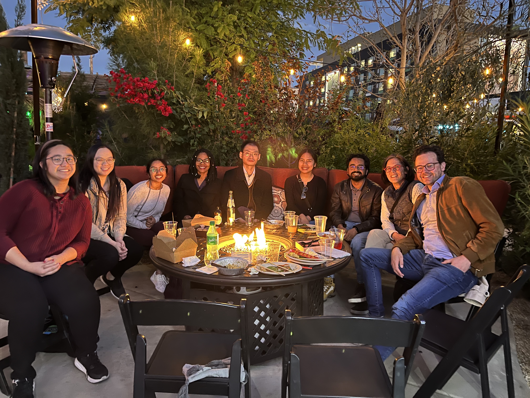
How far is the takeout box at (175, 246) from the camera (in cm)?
231.0
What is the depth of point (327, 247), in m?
2.320
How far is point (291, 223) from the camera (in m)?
2.875
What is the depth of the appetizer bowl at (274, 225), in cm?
304.8
